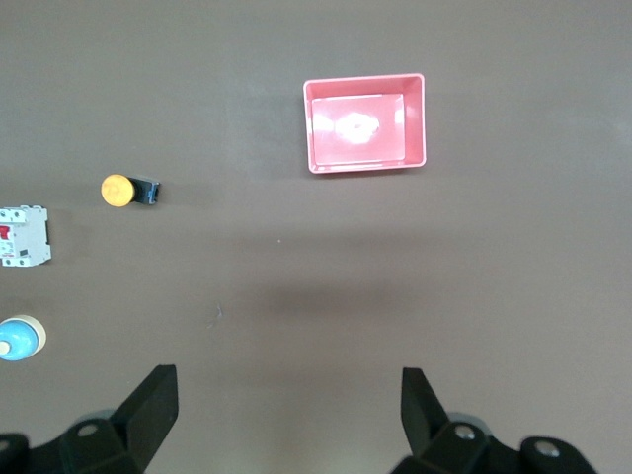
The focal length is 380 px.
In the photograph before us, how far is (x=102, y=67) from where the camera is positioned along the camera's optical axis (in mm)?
508

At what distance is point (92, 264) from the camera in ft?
1.816

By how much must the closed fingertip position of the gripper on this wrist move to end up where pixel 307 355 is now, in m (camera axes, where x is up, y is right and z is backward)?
(-0.119, -0.006, -0.421)

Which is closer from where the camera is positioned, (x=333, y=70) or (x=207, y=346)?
(x=333, y=70)

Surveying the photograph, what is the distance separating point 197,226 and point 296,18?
314mm

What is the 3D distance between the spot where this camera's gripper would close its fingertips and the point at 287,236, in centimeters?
39.6

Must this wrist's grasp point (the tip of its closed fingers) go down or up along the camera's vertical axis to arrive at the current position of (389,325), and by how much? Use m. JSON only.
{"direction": "down", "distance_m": 0.072}

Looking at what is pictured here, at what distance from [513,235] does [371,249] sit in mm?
210

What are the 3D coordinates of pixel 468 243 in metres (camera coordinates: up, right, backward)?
(-0.007, 0.220, -0.560)

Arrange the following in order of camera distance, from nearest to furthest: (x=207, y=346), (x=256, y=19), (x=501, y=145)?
(x=256, y=19) → (x=501, y=145) → (x=207, y=346)

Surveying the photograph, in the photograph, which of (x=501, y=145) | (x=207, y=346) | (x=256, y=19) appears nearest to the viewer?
(x=256, y=19)

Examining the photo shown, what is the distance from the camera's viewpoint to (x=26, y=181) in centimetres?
53.1

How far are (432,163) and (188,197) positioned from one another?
1.143 ft

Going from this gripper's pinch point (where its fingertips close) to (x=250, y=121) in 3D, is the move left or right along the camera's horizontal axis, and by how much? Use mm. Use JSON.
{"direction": "left", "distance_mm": 83}

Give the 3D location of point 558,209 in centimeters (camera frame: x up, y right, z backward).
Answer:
(4.2, 35.1, -55.4)

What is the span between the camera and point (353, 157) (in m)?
0.533

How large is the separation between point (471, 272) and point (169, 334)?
463mm

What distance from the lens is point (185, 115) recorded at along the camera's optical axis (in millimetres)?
521

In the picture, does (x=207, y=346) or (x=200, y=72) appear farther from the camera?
(x=207, y=346)

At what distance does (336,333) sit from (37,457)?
496mm

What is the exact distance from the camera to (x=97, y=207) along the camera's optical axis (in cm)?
54.0

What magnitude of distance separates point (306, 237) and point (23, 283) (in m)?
0.422

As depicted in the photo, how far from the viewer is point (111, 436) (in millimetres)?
106

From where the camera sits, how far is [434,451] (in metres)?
0.097

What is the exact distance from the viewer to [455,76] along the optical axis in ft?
1.706

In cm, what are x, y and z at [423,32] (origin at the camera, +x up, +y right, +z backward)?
(27.7, 14.1, -50.9)
